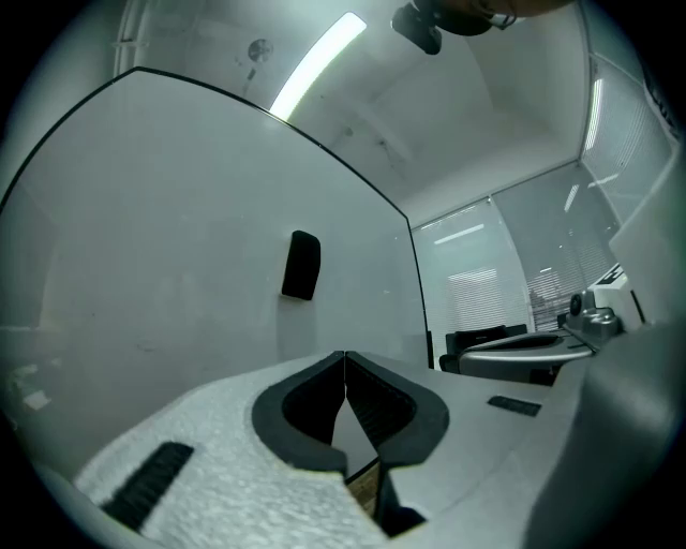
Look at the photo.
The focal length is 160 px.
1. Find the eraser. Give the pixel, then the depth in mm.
column 301, row 265, 247 millimeters
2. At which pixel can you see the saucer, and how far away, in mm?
not found
